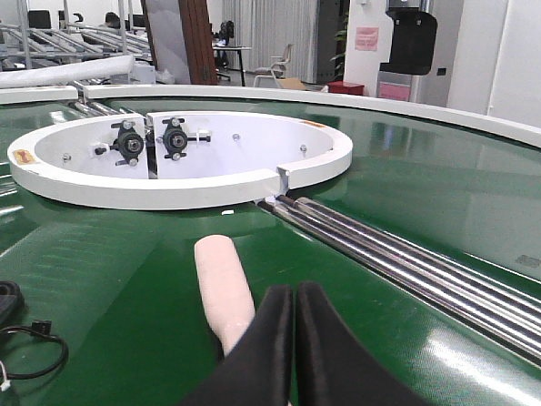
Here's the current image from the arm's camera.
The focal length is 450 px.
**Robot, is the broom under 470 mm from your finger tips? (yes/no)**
Yes.

